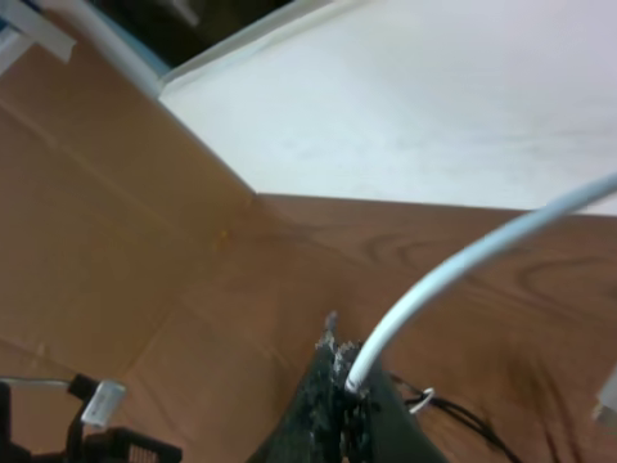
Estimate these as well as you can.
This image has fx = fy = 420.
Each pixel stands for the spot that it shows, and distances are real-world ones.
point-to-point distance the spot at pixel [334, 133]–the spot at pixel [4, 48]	69.2 cm.
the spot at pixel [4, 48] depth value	85.9 cm.
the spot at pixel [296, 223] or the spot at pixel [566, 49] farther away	The spot at pixel [296, 223].
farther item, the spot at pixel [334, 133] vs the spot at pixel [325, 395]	The spot at pixel [334, 133].
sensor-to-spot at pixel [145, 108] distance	101.5 cm.
